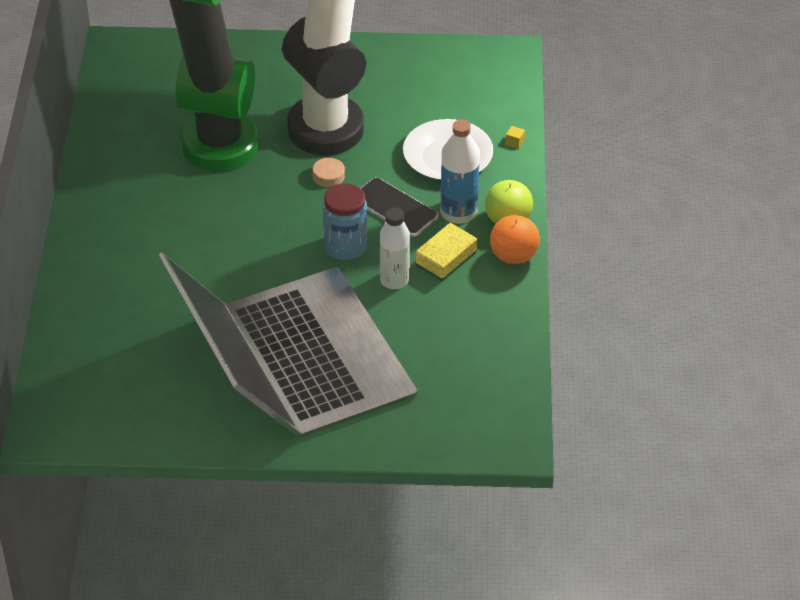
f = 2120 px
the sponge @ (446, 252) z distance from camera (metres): 3.54
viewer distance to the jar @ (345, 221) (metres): 3.50
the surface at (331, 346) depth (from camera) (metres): 3.42
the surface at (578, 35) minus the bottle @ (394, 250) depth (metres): 1.61
